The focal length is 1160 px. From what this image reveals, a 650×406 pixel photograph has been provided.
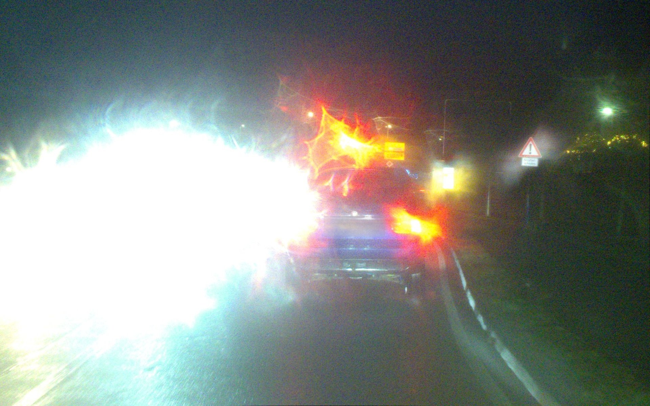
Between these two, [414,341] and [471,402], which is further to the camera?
[414,341]

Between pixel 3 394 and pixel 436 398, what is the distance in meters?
3.04

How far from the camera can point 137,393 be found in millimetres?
8258

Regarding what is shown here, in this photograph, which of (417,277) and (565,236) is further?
(565,236)

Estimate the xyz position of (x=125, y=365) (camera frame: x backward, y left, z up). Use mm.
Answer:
(-9542, 1622, -1360)

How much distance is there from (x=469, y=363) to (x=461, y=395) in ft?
4.92

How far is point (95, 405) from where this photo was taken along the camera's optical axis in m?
7.78

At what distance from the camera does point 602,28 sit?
1624 inches

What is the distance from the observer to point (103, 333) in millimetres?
11348

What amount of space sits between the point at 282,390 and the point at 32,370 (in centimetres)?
200

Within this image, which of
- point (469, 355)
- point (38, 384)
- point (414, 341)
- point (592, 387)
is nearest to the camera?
point (592, 387)

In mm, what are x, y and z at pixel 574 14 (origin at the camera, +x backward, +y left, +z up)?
(-41390, -8990, 6549)

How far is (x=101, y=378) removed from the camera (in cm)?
889

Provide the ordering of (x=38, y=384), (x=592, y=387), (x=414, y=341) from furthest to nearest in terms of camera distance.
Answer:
(x=414, y=341)
(x=38, y=384)
(x=592, y=387)

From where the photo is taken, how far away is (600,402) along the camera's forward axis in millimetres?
7251

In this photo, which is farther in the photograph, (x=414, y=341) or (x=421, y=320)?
(x=421, y=320)

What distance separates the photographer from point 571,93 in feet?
137

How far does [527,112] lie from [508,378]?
33.9 m

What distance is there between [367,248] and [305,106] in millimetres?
1831

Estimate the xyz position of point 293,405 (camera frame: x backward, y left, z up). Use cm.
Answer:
(-780, 20, -138)

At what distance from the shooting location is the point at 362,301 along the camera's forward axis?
13.8 metres

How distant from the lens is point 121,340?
434 inches

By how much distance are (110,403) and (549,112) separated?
35.8 metres
